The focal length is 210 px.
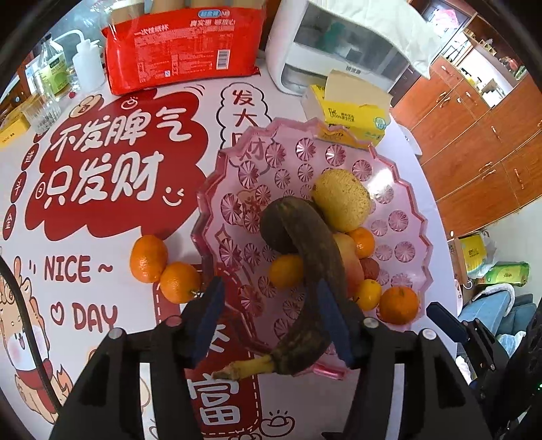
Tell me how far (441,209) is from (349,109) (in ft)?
5.300

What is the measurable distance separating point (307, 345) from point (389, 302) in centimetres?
10.7

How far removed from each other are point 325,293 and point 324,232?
0.060 meters

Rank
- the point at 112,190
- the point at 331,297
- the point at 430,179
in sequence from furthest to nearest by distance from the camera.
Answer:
the point at 430,179
the point at 112,190
the point at 331,297

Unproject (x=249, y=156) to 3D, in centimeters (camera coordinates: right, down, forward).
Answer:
(-2.0, -7.3, 19.9)

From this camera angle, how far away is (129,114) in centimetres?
24.5

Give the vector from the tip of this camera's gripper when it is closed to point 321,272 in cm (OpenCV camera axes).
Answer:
(3.7, -0.4, 1.3)

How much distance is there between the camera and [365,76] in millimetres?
271

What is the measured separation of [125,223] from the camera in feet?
0.652

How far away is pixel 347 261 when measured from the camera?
17.8 cm

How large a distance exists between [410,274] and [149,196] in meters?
0.332

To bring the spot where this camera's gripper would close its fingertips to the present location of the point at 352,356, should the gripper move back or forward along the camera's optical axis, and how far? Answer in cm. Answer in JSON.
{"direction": "back", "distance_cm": 6.5}

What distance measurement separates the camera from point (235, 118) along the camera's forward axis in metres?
0.286

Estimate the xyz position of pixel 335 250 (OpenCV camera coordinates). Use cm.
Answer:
(5.0, 1.6, 15.2)

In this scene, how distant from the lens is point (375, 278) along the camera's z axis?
212mm

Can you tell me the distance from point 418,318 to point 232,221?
8.84 inches

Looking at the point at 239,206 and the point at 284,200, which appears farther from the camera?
the point at 239,206

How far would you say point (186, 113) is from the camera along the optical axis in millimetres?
270

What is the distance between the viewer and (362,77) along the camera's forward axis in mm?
271

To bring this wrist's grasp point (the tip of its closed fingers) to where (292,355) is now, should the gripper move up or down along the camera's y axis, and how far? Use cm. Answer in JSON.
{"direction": "down", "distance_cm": 4.7}

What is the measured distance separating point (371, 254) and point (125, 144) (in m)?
0.362

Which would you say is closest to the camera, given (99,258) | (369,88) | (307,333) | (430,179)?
(307,333)

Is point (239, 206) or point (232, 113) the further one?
point (232, 113)

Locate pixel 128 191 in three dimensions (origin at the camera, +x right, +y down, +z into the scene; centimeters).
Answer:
(-17.3, -4.7, 21.1)

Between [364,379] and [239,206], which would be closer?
[364,379]

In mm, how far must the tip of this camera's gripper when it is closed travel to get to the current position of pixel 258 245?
82

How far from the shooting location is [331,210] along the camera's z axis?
8.17 inches
